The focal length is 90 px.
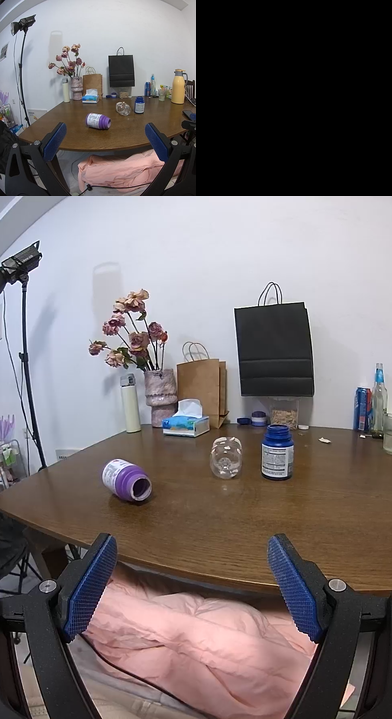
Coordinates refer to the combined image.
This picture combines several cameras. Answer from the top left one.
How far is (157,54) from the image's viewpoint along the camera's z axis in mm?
913

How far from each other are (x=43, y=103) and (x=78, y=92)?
583 millimetres

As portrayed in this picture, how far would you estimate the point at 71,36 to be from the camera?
919 mm

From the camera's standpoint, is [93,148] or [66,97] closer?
[93,148]

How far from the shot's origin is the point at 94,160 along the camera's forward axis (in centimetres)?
36.6

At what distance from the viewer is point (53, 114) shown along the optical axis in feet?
1.875

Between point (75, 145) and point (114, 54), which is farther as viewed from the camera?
point (114, 54)

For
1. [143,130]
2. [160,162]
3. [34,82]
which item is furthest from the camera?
[34,82]

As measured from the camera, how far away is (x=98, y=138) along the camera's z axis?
331mm

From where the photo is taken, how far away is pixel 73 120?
0.491 meters

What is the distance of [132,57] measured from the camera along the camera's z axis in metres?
0.825

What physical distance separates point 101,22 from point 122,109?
3.484ft

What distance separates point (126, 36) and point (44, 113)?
147.5 centimetres

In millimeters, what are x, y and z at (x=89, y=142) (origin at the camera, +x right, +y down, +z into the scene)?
(-32, 159, 308)

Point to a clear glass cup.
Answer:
(123, 108)

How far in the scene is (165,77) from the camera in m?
0.972

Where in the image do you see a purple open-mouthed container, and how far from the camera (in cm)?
(98,121), 37.1 cm

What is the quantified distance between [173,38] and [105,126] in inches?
61.38

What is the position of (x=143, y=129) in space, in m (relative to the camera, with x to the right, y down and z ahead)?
(0.193, 0.139, 0.349)
